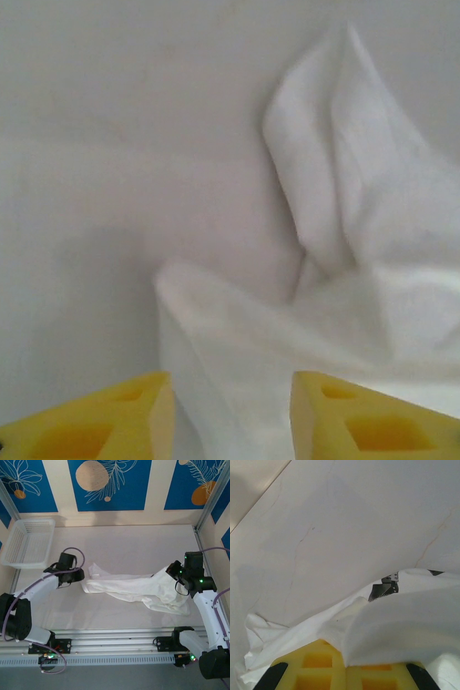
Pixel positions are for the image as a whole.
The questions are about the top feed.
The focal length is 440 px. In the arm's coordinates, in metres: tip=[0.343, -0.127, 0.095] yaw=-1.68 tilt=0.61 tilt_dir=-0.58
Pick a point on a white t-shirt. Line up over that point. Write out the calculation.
White t-shirt: at (391, 286)
Where the gripper would land: (183, 348)
Gap right in the picture: about 0.067 m
Gap up in the picture: about 0.019 m
Picture right, in the arm's axes = (cos(yaw), sin(yaw)) = (cos(-1.68), sin(-1.68)) = (-0.109, -0.994)
Picture up, in the arm's axes = (-sin(yaw), cos(yaw)) = (0.994, -0.109)
Move = gap right * picture right + gap up * picture up = 0.067 * (-0.109, -0.994) + 0.019 * (0.994, -0.109) = (0.012, -0.069) m
Target = tip + move = (0.343, -0.127) + (0.012, -0.069) = (0.355, -0.196) m
Length of the move = sqrt(0.012^2 + (-0.069)^2) = 0.070 m
Lined up to begin with (within 0.02 m)? 0.070 >= 0.02, so no
